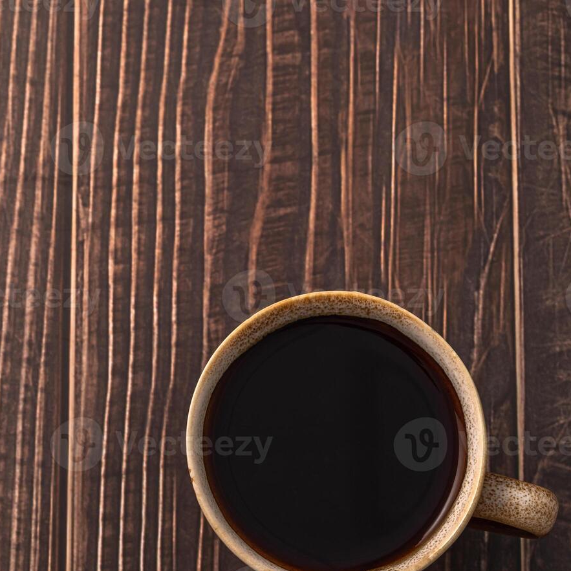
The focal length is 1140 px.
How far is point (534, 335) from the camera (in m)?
0.375
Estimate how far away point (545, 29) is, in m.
0.381
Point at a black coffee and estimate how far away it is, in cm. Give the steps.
Position in the image: (334, 446)
Edges: (216, 499), (454, 390)
Apparent size = sqrt((454 - 216)^2 + (499 - 390)^2) = 262 px
Real size: about 7.9 cm
Depth = focal length * real size / apparent size = 1140 * 7.9 / 262 = 34.4 cm
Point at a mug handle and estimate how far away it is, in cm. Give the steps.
Position in the image: (514, 507)
Edges: (477, 502), (556, 513)
Apparent size = sqrt((556 - 477)^2 + (513 - 502)^2) = 80 px
Real size: about 2.3 cm
Depth = focal length * real size / apparent size = 1140 * 2.3 / 80 = 32.8 cm
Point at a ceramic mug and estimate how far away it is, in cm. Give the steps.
Position in the image: (475, 482)
Edges: (209, 362), (535, 537)
Apparent size = sqrt((535 - 209)^2 + (537 - 362)^2) = 370 px
Real size: about 10.8 cm
Depth = focal length * real size / apparent size = 1140 * 10.8 / 370 = 33.3 cm
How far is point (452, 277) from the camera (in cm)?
37.6
